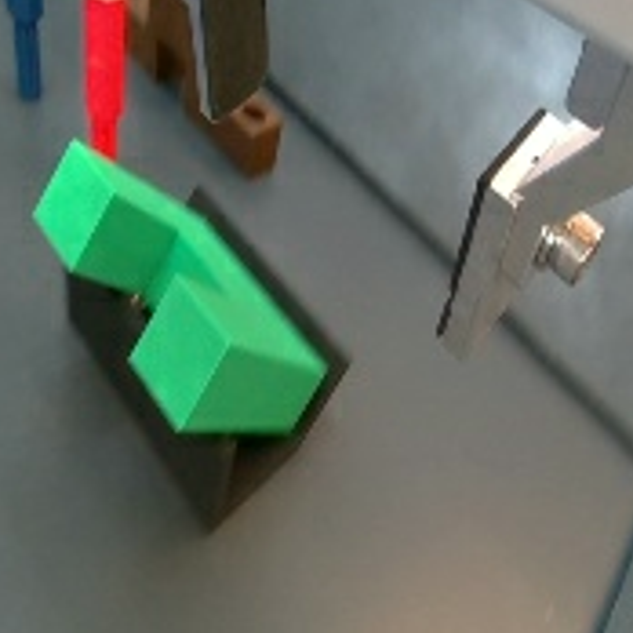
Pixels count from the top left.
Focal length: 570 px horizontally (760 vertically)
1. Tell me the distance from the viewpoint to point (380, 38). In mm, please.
About 448 mm.
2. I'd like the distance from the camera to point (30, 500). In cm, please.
About 24.0 cm.
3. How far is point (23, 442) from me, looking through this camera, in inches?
About 10.0 in.
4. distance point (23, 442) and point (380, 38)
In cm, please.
About 33.8 cm.
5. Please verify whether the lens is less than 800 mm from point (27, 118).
Yes.
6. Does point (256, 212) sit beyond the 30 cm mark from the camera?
Yes.
